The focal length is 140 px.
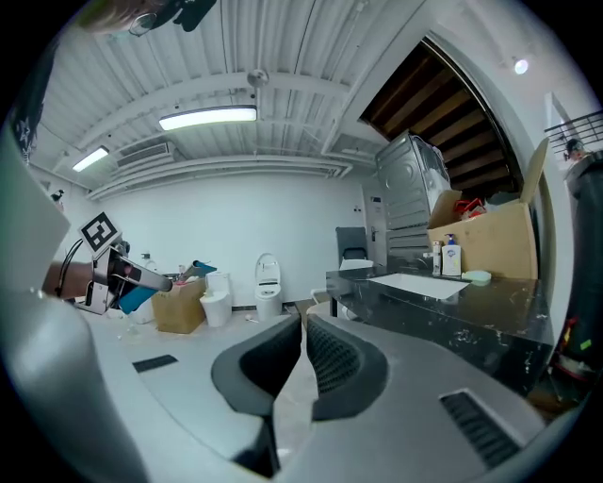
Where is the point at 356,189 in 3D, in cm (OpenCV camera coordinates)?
(123.2, -122.0, 308.8)

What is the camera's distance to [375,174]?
3.152 meters

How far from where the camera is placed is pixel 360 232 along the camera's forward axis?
2791 mm

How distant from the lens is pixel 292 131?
2035 mm

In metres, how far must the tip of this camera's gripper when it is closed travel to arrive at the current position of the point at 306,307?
2.493

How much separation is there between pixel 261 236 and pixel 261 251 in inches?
10.90

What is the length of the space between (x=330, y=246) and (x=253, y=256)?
57.93 inches

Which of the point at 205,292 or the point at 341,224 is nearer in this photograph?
the point at 205,292

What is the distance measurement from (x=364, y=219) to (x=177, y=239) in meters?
3.926

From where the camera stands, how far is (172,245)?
2.204 m

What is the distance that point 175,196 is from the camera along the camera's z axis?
2279 millimetres

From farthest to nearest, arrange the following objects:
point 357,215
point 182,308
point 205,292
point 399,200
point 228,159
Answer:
point 357,215 → point 228,159 → point 205,292 → point 182,308 → point 399,200

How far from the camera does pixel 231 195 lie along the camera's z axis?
251.5cm

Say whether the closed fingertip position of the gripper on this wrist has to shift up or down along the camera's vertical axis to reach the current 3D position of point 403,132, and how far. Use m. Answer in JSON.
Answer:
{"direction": "up", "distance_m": 1.061}

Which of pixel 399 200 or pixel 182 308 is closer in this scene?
pixel 399 200

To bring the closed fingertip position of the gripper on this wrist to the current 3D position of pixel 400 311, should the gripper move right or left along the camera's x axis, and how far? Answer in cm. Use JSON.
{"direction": "right", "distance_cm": 31.9}

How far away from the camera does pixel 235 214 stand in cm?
249.8

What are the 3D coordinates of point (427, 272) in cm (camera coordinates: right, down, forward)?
(71.4, 17.6, 66.1)

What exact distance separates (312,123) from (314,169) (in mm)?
979

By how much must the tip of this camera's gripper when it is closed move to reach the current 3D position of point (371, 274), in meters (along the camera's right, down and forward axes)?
(0.433, 0.149, 0.724)

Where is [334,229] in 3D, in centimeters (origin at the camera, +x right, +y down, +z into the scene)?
(61.9, -24.3, 285.0)

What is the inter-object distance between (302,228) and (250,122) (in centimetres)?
193.5

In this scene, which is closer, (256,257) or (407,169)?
(407,169)

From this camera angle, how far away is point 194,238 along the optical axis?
2.310 m

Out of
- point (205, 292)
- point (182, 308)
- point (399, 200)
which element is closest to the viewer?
point (399, 200)

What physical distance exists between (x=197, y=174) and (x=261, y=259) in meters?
2.224

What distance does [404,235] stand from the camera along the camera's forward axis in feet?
3.732
